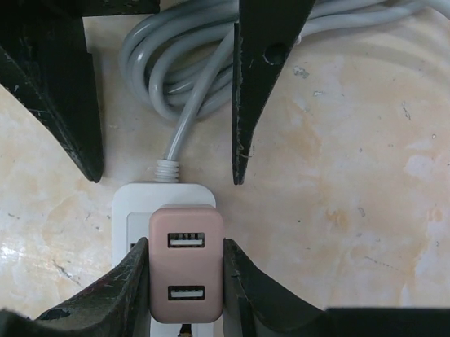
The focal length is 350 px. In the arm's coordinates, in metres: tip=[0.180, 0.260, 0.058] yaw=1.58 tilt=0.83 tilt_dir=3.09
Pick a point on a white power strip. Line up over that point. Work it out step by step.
White power strip: pixel (141, 199)
Going straight down, the gripper lands at: (191, 246)
Offset right in the image ≈ -0.023 m
Offset up in the image ≈ 0.019 m
Image right, in the arm's axes = (cos(yaw), sin(yaw)) = (cos(1.58), sin(1.58)) = (-0.009, 1.000)
Image up, in the arm's axes = (-sin(yaw), cos(yaw)) = (-1.000, -0.009)
Move = offset right · image right + offset up · image up = -0.023 · (-0.009, 1.000) + 0.019 · (-1.000, -0.009) = (-0.019, -0.023) m
Goal = tip + move = (0.180, 0.260) + (-0.019, -0.023) = (0.161, 0.237) m
Distance to move = √((-0.019)² + (-0.023)²) = 0.030 m
Lined up to begin with (within 0.02 m)? 0.030 ≥ 0.02, so no
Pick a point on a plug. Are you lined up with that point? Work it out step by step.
Plug: pixel (187, 228)
Going straight down, the gripper lands at: (191, 246)
Offset right in the image ≈ -0.003 m
Offset up in the image ≈ 0.011 m
Image right, in the arm's axes = (cos(yaw), sin(yaw)) = (cos(1.58), sin(1.58)) = (-0.009, 1.000)
Image up, in the arm's axes = (-sin(yaw), cos(yaw)) = (-1.000, -0.009)
Move = offset right · image right + offset up · image up = -0.003 · (-0.009, 1.000) + 0.011 · (-1.000, -0.009) = (-0.011, -0.003) m
Goal = tip + move = (0.180, 0.260) + (-0.011, -0.003) = (0.169, 0.257) m
Distance to move = √((-0.011)² + (-0.003)²) = 0.011 m
Lined up (within 0.02 m)? 0.011 < 0.02, so yes
